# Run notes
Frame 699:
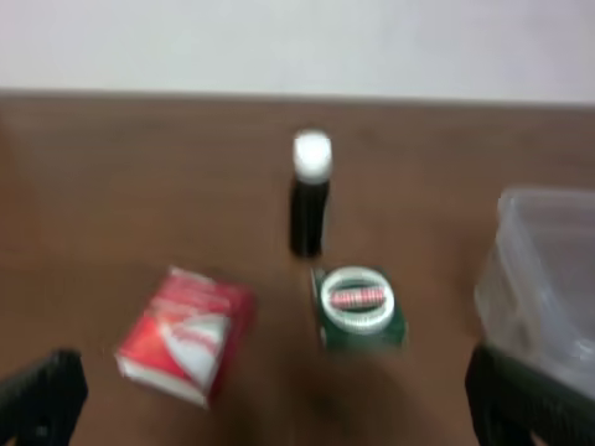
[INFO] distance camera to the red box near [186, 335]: 0.277 m
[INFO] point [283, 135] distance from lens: 0.537 m
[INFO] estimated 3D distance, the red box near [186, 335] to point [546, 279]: 0.230 m
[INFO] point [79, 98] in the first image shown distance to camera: 0.616 m
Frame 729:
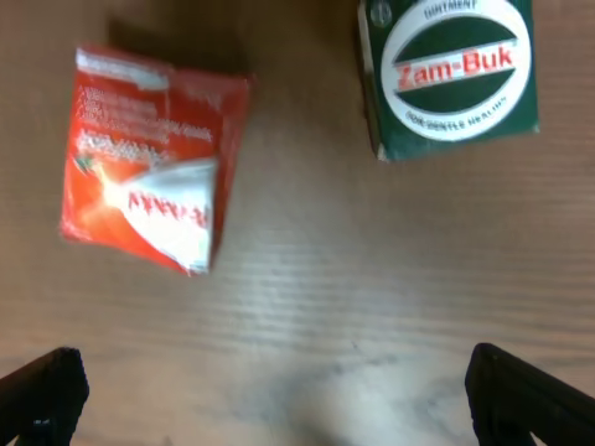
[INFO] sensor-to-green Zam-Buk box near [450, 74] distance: 0.164 m
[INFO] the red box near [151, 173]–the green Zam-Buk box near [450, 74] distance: 0.127 m
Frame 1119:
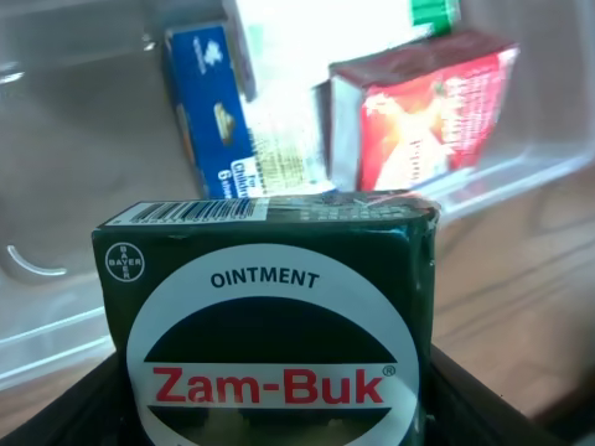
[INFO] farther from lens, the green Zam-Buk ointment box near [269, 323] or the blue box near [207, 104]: The blue box
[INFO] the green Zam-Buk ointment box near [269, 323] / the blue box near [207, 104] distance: 0.153 m
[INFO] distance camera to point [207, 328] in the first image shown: 0.280 m
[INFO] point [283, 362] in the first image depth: 0.305 m
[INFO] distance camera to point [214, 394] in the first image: 0.280 m
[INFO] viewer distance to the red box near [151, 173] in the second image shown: 0.163 m
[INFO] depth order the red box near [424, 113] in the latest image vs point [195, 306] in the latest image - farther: The red box near [424, 113] in the latest image
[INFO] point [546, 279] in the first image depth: 0.247 m
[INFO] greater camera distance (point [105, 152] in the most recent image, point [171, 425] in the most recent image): Point [105, 152] in the most recent image
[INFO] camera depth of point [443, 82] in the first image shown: 0.589 m
